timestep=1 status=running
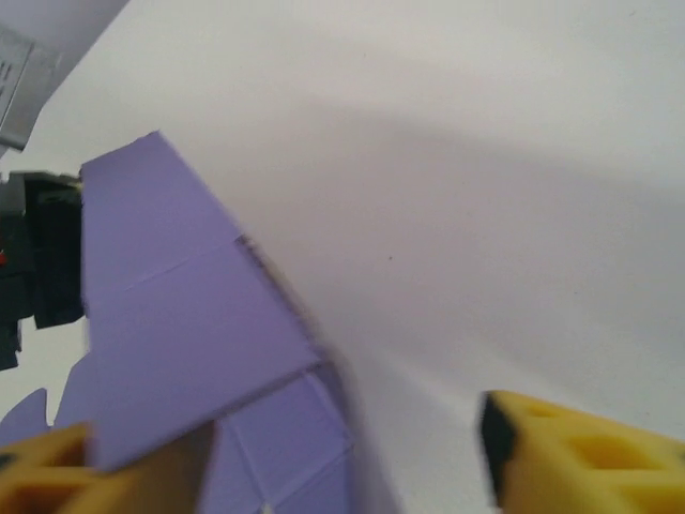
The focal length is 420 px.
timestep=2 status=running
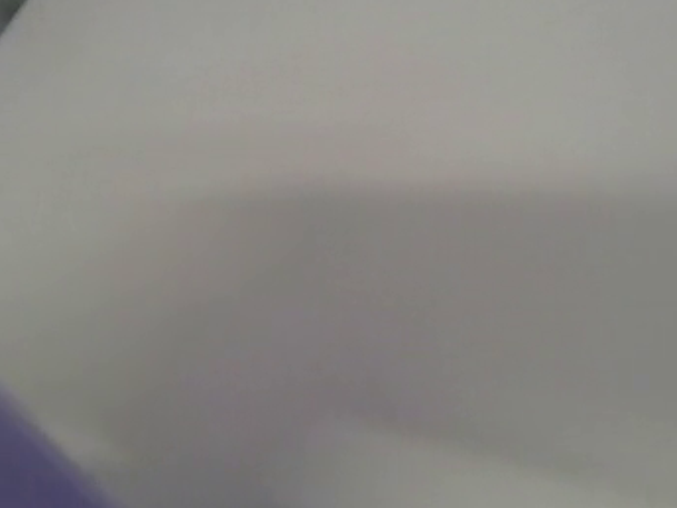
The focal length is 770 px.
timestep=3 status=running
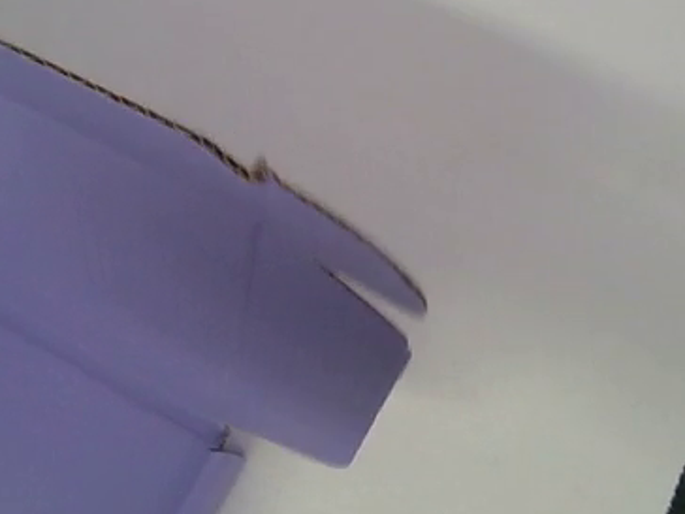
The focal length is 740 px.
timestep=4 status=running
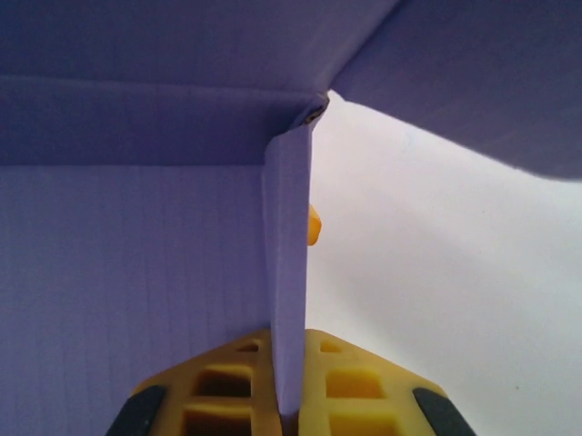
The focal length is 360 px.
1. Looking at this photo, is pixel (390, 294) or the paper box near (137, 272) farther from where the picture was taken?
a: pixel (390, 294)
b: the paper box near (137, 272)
a
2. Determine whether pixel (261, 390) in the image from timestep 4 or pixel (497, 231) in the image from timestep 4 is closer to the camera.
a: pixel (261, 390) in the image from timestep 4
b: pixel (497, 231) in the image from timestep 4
a
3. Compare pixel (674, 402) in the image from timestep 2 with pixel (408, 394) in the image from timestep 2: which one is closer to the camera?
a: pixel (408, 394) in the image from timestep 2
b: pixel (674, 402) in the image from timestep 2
b
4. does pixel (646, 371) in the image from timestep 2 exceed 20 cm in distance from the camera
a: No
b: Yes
b
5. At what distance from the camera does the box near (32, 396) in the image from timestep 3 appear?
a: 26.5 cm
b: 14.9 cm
a
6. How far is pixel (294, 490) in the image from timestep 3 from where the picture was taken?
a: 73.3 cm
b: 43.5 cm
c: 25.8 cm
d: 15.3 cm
c
